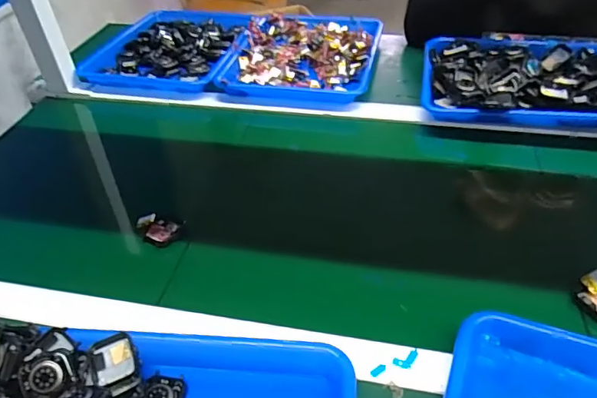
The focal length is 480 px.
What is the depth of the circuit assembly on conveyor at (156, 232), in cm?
56.0
